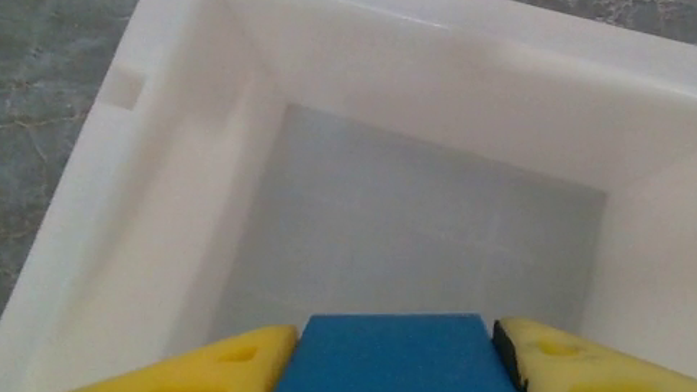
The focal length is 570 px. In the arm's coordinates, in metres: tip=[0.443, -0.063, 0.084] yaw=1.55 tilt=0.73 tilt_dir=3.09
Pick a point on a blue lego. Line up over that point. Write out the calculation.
Blue lego: pixel (395, 371)
Spot straight below the gripper: (394, 350)
Error right in the picture: about 0.000 m
Error up in the picture: about -0.002 m
Picture right, in the arm's axes = (cos(yaw), sin(yaw)) = (cos(1.55), sin(1.55)) = (0.021, 1.000)
Picture up, in the arm's axes = (-sin(yaw), cos(yaw)) = (-1.000, 0.021)
Move = error right * picture right + error up * picture up = 0.000 * (0.021, 1.000) + (-0.002) * (-1.000, 0.021) = (0.002, 0.000) m
New position = tip + move = (0.443, -0.063) + (0.002, 0.000) = (0.445, -0.063) m
Distance to move = sqrt(0.002^2 + 0.000^2) = 0.002 m
Lined up before moving (within 0.02 m)? 0.002 < 0.02, so yes
